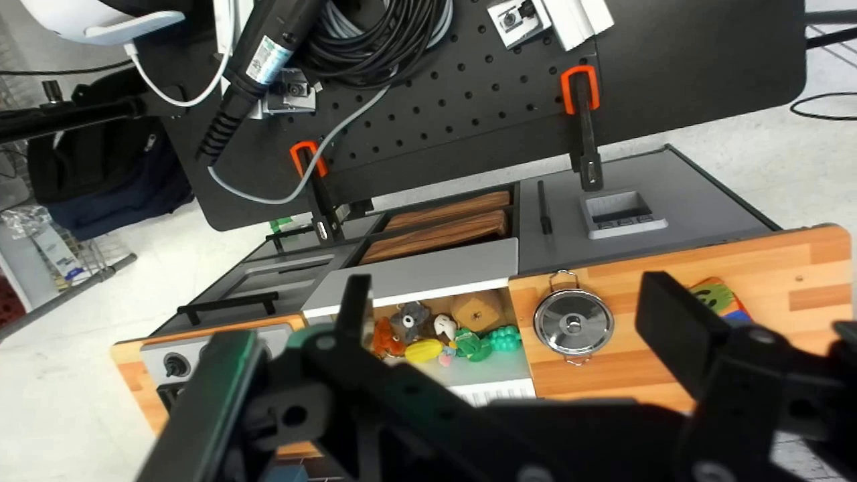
Starting your eye at the grey toy bear in the image and moving it to the round metal lid, does your gaze move right or left?
Right
Which side border of the image, left or right, has more space between it and the round metal lid?
Left
Would cropping away the left half of the photo leave the pot handle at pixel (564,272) in it?
Yes
Suppose a pointer is wrongly resting on the grey toy bear instead of the pot handle. To fix it, should it slide left or right in the picture?
Right
